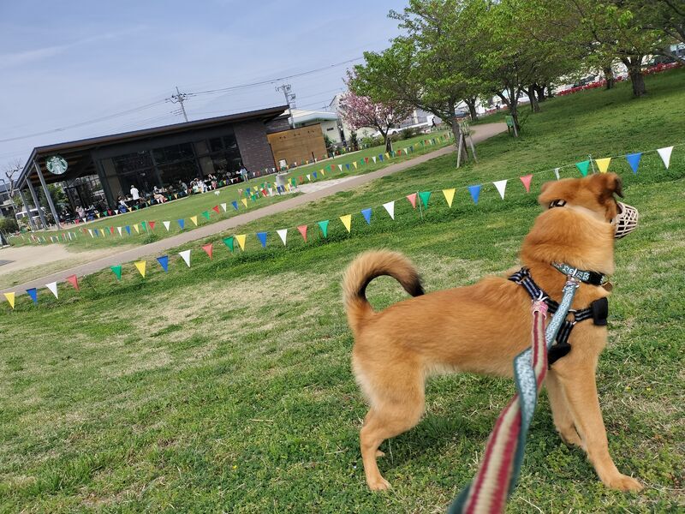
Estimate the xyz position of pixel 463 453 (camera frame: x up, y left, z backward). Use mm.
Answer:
(-1226, -756, -2750)

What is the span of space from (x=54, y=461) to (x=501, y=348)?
11.6 ft

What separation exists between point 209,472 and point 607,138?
58.2ft

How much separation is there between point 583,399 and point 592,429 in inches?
6.7

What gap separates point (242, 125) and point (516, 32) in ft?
127

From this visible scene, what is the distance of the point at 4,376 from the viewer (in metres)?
6.29

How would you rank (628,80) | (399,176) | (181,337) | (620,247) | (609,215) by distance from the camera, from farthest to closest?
(628,80) > (399,176) > (181,337) > (620,247) > (609,215)

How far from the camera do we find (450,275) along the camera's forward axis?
6.43 metres

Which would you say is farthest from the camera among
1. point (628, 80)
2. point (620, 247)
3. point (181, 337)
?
point (628, 80)

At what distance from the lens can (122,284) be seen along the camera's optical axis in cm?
1144

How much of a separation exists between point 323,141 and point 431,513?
56.5m

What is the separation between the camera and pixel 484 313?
2.39 meters

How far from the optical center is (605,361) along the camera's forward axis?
3.26 m

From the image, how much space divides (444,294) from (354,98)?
4779 centimetres

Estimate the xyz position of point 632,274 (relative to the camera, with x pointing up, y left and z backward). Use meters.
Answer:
(-0.19, -3.10, -4.71)

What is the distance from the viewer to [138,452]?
3.44 meters

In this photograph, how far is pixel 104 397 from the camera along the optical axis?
482 cm

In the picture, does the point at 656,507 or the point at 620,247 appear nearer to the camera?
the point at 656,507

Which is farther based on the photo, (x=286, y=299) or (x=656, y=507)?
(x=286, y=299)

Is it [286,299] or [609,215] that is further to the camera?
[286,299]

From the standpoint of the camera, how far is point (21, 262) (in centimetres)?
2062

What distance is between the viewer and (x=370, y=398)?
2.56 m

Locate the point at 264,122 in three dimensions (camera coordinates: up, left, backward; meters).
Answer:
(15.51, 9.07, -51.03)
